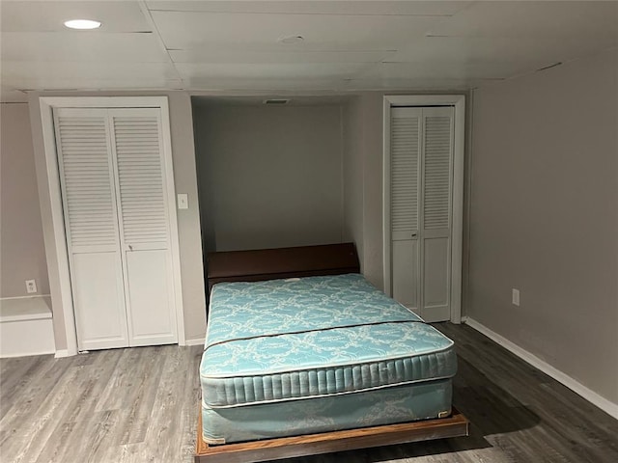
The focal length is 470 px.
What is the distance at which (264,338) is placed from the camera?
257 centimetres

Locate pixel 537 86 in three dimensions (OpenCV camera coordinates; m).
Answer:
(1.50, -0.95, 3.07)

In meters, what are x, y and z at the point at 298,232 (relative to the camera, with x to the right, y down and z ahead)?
(-0.10, 0.01, 4.41)

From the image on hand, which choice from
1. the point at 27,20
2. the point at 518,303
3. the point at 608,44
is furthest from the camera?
the point at 518,303

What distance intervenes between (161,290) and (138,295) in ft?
0.60

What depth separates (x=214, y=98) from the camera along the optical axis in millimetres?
3666

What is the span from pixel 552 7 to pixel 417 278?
8.54 ft

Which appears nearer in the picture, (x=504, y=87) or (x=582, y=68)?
(x=582, y=68)

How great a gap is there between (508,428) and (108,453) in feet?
6.92

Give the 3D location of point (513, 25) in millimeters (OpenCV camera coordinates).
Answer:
(869, -877, 1989)

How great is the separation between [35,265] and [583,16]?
14.3 ft

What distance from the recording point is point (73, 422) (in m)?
2.72

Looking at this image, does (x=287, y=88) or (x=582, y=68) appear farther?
(x=287, y=88)

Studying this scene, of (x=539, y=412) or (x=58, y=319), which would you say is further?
(x=58, y=319)

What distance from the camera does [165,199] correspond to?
364cm

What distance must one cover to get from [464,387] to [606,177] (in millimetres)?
1497

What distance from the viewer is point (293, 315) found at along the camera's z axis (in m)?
2.93

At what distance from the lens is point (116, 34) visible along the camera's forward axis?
6.42ft

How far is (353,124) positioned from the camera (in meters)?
4.00

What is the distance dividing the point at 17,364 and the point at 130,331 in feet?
2.72

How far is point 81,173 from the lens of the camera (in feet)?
11.6

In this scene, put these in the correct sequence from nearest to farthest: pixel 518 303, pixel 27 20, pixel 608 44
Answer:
pixel 27 20 < pixel 608 44 < pixel 518 303

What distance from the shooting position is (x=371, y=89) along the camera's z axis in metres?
3.67
